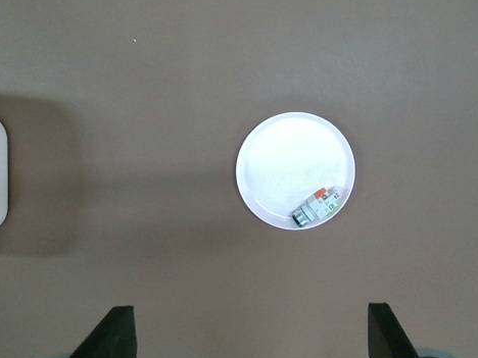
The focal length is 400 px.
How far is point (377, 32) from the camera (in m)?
0.602
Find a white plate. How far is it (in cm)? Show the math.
Location: (294, 155)
Edges: (236, 171), (354, 171)
Span in the image = 354 − 236 = 118 px
True span ≈ 18.5 cm
Distance from the camera = focal length × true span ÷ span in the image = 400 × 18.5 ÷ 118 = 62.7 cm
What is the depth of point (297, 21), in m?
0.599
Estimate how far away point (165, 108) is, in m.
0.615
